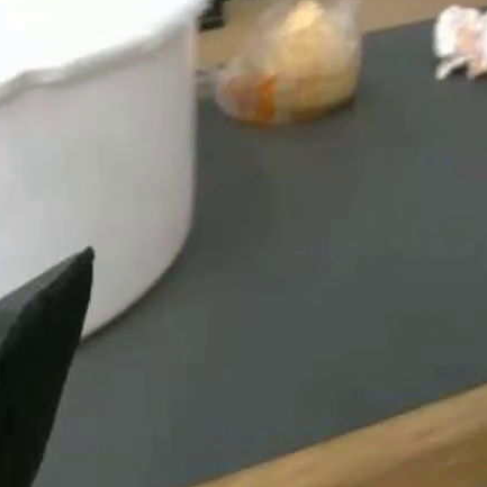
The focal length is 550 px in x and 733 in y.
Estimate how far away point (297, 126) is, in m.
0.383
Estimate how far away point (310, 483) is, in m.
0.175
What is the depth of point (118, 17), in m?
0.330
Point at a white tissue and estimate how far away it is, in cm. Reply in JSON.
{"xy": [478, 42], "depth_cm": 41.1}
